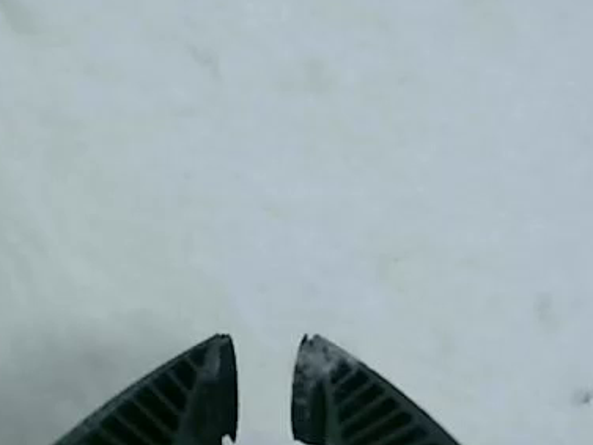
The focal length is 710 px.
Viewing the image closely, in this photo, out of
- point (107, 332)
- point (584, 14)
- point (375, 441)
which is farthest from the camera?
point (584, 14)

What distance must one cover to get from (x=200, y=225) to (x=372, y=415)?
0.083 meters

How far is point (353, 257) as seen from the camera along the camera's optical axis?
0.614 feet

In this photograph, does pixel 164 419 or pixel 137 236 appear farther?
pixel 137 236

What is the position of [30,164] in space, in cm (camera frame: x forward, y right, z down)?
(17.1, -6.3, -1.4)

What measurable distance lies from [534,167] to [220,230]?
0.095 meters

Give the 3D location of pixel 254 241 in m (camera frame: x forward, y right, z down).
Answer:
(0.181, -0.011, 0.005)

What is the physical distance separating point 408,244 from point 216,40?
7.4cm

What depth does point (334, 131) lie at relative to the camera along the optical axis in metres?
0.194

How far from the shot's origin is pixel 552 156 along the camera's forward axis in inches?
8.35

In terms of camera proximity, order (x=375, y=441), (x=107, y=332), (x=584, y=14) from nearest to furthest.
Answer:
1. (x=375, y=441)
2. (x=107, y=332)
3. (x=584, y=14)

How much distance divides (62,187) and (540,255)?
0.131 m

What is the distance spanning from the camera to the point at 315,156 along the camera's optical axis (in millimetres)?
191

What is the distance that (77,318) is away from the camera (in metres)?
0.165

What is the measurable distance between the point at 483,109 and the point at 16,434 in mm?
151

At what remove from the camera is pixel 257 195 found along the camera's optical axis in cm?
18.4

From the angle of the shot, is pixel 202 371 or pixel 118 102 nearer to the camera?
pixel 202 371

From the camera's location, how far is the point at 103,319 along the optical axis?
6.54 inches

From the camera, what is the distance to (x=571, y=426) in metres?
0.194

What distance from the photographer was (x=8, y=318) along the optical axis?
0.528ft

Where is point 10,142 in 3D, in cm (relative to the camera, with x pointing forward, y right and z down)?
(17.1, -6.8, -1.9)

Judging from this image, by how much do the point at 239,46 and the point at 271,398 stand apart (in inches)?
3.65

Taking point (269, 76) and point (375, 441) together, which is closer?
point (375, 441)
